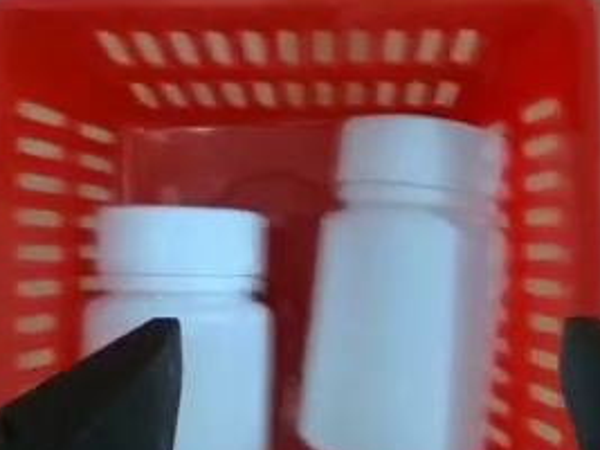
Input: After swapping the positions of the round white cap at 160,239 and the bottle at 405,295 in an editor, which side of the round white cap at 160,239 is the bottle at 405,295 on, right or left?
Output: left
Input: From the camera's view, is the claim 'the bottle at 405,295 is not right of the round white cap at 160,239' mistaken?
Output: yes
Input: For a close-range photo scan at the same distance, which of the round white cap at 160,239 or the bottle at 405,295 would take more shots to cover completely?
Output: the bottle
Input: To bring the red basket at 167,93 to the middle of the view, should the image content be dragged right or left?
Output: right
